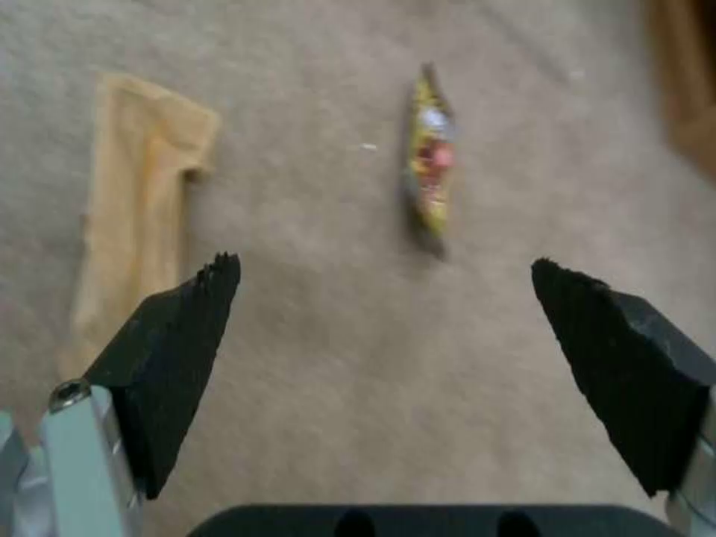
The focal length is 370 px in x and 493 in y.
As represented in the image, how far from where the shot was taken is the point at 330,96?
14.74 inches

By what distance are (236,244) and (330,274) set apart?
0.083m

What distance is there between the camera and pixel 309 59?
375mm

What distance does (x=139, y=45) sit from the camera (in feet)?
1.009

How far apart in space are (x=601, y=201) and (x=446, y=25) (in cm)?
29.6

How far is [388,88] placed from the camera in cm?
40.9

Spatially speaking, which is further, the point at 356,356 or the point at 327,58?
the point at 327,58

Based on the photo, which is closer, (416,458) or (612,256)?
(416,458)

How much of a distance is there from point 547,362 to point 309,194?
0.300 metres

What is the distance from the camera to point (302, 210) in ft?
1.088

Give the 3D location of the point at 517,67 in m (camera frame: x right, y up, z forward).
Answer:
(0.228, 0.218, 0.518)

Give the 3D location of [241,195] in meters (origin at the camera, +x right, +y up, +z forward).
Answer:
(-0.100, 0.048, 0.310)

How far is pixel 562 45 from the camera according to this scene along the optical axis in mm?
584

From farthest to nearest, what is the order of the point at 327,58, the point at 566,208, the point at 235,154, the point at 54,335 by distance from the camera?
the point at 566,208 > the point at 327,58 > the point at 235,154 > the point at 54,335

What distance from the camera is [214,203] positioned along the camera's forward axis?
29.9cm

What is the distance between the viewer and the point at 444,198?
397mm

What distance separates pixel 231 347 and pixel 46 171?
16.1 centimetres

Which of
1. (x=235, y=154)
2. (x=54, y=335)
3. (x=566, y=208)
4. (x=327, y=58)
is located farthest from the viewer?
(x=566, y=208)

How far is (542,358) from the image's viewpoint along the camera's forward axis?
40.9 centimetres

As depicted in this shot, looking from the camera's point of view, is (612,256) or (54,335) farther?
(612,256)

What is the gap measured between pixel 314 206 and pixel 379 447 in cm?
17.0

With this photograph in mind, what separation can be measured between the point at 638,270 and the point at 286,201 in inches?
20.20

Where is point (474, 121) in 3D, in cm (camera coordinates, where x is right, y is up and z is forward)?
(14.6, 13.9, 45.3)
